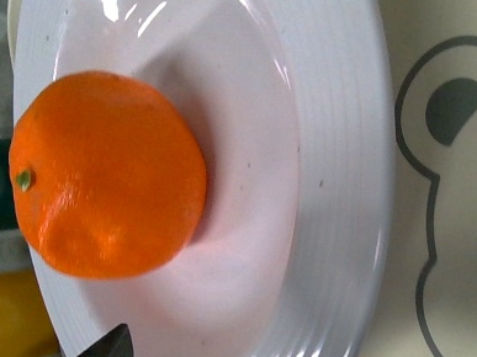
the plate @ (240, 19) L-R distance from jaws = left: 23 mm
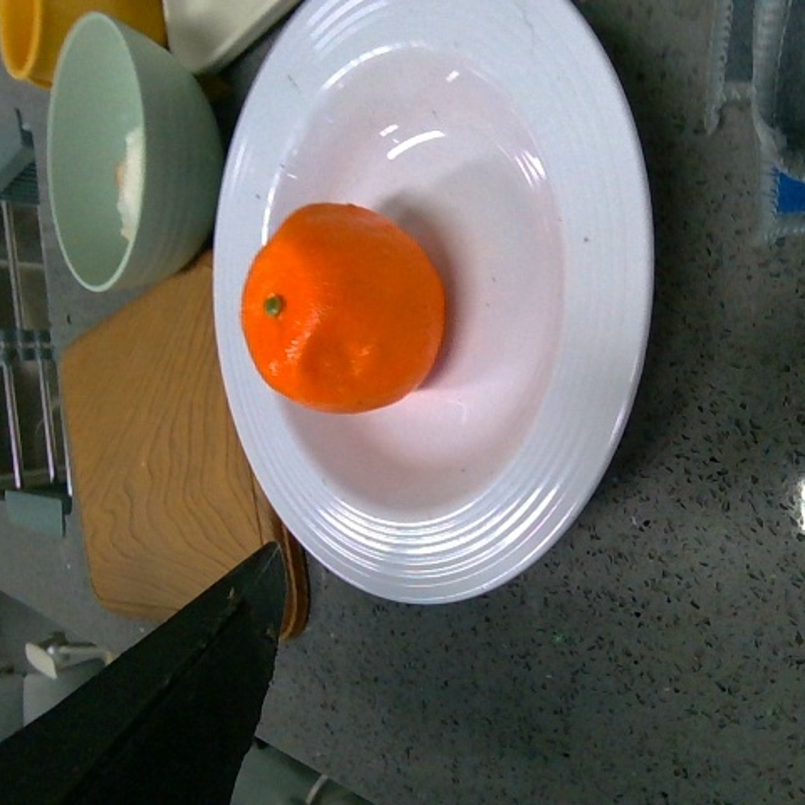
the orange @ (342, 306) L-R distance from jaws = left: 56 mm
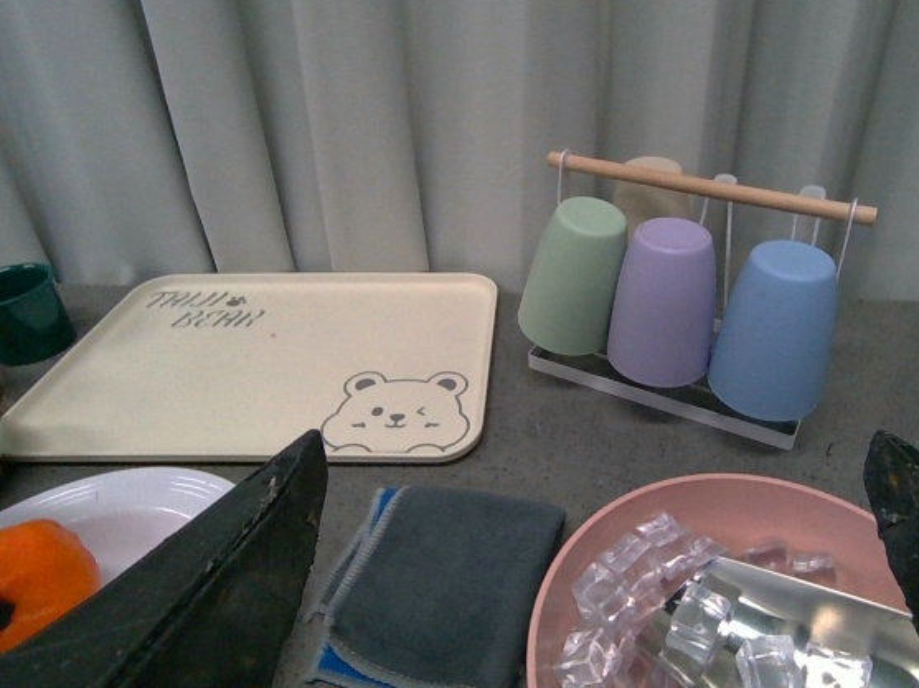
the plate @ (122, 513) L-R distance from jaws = left: 274 mm
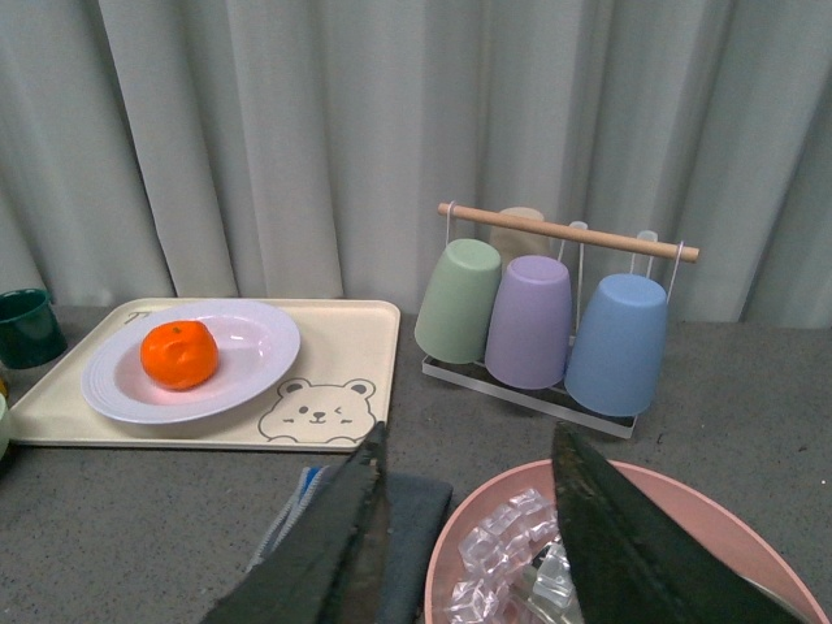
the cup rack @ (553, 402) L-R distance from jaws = right: 129 mm
